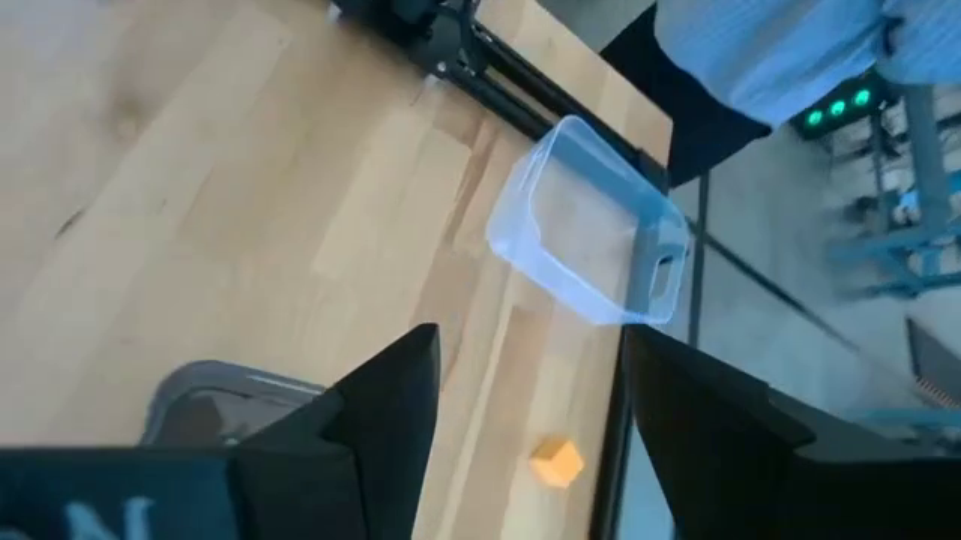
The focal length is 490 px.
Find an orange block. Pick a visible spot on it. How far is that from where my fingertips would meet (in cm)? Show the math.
Where the fingertips would meet: pixel (527, 350), depth ≈ 10.9 cm
Orange block: pixel (556, 459), depth ≈ 43.6 cm
Ahead = object depth - fingertip depth = 43.6 - 10.9 = 32.7 cm
Right of the fingertips ≈ 5.8 cm
Down from the fingertips ≈ 15.5 cm
Straight-line distance = sqrt(ahead^2 + right^2 + down^2) = sqrt(32.7^2 + 5.8^2 + 15.5^2) = 36.6 cm
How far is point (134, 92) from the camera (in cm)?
34.4
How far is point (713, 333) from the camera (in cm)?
210.8
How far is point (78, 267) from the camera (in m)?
0.304
